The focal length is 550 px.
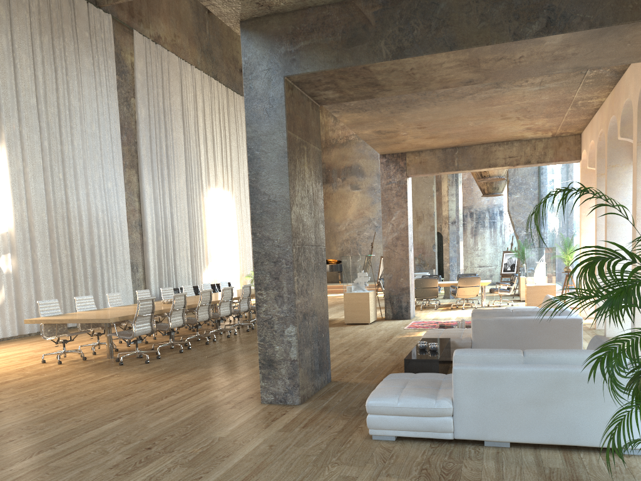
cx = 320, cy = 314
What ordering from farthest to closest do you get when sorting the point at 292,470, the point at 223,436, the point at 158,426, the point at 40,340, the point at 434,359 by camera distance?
the point at 40,340 → the point at 434,359 → the point at 158,426 → the point at 223,436 → the point at 292,470

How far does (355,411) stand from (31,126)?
38.5ft

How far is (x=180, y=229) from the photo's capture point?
18973 mm

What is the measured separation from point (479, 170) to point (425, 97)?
4.47m

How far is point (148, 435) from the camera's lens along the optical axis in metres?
4.86

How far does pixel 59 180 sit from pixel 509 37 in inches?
480

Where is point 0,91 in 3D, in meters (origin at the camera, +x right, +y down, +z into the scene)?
(-7.04, -4.91, 12.10)

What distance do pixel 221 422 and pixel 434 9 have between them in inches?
165

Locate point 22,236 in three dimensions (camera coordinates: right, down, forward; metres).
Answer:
(-6.85, -1.80, 12.65)

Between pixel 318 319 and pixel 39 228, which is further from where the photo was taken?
pixel 39 228

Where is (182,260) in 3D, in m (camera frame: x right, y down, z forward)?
(-4.78, -1.87, 19.07)

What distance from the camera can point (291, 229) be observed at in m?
5.50

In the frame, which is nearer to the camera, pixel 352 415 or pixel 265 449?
pixel 265 449

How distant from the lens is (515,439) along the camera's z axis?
412 centimetres

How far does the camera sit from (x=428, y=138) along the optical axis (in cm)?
1117

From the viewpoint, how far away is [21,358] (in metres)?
9.64

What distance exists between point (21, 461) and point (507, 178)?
17.3 metres

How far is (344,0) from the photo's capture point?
5096 millimetres

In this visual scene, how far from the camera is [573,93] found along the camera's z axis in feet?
27.8

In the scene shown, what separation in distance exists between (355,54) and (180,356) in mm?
5732

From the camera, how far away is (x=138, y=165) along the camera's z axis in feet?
55.8

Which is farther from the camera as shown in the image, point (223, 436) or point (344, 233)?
point (344, 233)

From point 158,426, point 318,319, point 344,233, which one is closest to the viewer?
point 158,426
